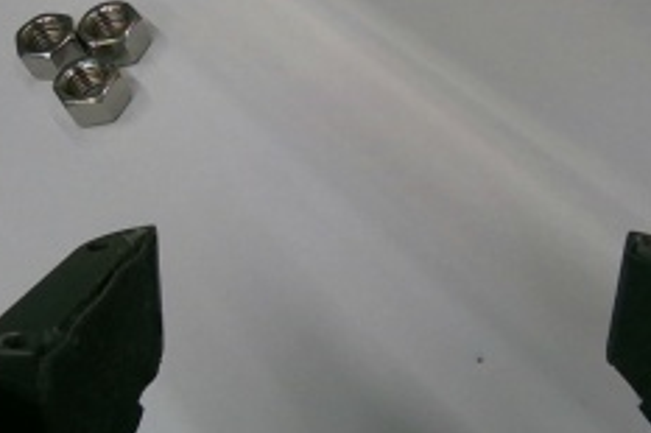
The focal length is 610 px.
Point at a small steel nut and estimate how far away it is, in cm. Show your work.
Pixel: (93, 90)
Edges: (68, 65), (119, 117)
Size in pixels = sqrt((119 - 68)^2 + (117 - 65)^2) = 73 px
True size: about 2.5 cm
Depth = focal length * true size / size in pixels = 610 * 2.5 / 73 = 20.9 cm
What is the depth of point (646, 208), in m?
0.166
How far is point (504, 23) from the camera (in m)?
0.204
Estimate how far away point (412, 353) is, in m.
0.153
